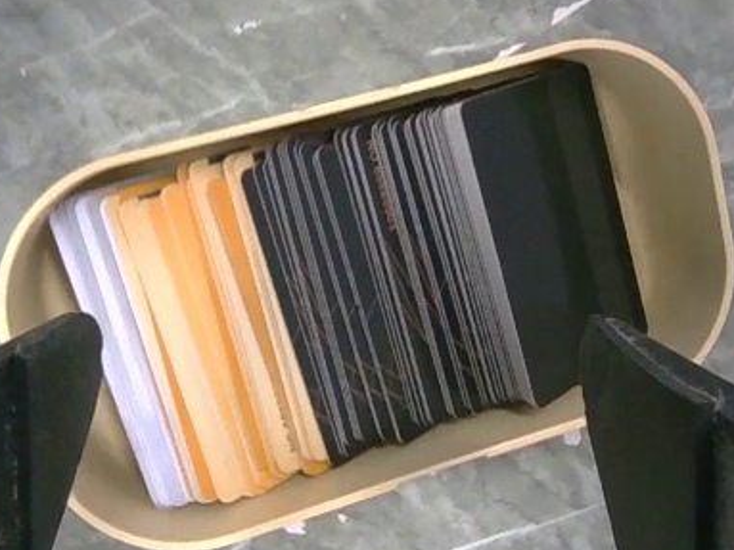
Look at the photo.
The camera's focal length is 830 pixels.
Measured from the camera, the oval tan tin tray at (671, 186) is 9.5 inches away.
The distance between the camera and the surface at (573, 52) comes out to 8.8 inches.
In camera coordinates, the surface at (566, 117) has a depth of 9.0 inches.
